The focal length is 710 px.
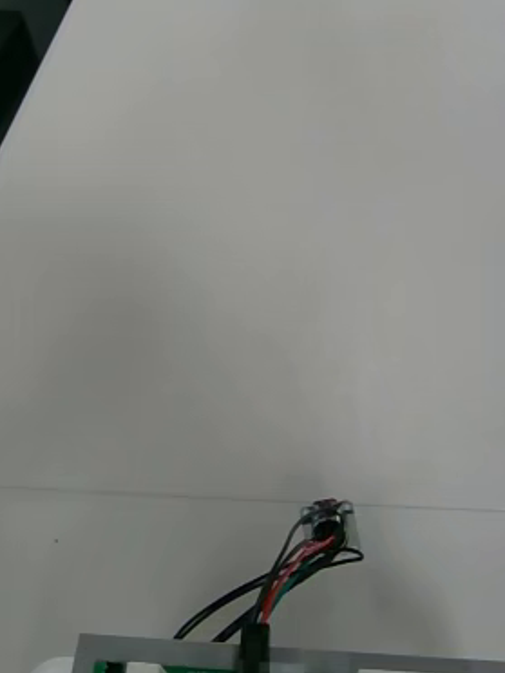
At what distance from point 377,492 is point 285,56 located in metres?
0.56

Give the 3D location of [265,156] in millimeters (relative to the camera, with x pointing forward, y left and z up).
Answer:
(736, -13, 191)

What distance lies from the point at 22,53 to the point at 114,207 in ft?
5.28

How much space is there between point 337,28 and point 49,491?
2.156 feet

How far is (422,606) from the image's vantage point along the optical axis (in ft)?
1.54

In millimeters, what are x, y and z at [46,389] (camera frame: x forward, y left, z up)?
(590, 168, -42)

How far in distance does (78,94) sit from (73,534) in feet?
1.77

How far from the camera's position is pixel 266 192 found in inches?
27.72

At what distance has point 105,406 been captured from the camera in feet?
1.89

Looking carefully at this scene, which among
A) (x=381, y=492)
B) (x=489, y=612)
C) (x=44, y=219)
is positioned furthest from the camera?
(x=44, y=219)

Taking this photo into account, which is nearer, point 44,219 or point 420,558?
point 420,558

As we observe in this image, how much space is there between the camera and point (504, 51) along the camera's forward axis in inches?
31.89

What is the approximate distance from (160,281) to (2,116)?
160.6 centimetres

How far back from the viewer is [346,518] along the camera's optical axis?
416mm

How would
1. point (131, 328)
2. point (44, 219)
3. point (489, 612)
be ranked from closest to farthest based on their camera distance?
point (489, 612) < point (131, 328) < point (44, 219)

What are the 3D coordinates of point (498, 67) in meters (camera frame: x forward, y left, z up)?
(0.792, -0.286, 0.312)

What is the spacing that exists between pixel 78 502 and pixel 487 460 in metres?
0.29

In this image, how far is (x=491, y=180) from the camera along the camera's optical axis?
68.8 centimetres

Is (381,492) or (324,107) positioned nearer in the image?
(381,492)

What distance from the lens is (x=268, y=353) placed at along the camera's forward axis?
594mm

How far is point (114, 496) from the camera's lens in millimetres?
531

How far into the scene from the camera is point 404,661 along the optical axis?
0.31 m
